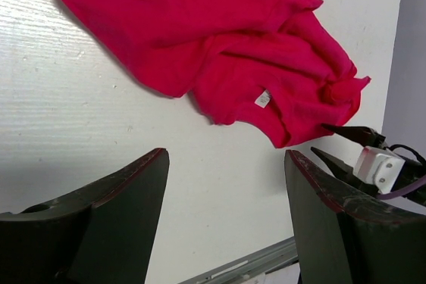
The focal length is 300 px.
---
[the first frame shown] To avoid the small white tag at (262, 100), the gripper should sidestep left.
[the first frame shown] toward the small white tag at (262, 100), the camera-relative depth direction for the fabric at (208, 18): farther
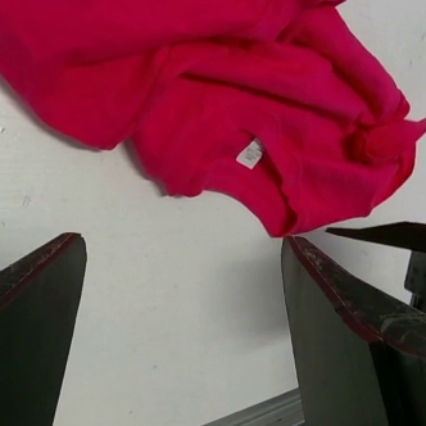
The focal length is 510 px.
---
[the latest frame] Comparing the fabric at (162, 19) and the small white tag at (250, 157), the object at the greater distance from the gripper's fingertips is the small white tag.
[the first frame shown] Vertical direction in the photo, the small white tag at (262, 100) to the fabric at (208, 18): up.
